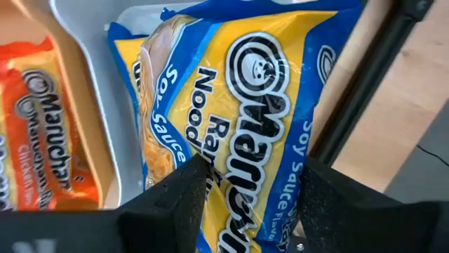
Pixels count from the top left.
### Give the pixel coordinates of the top blue-and-yellow packet. It may not be in the frame, in which case answer n/a.
[238, 91]

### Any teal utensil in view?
no

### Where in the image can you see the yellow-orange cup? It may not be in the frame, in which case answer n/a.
n/a

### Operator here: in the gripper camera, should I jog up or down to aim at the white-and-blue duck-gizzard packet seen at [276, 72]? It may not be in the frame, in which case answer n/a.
n/a

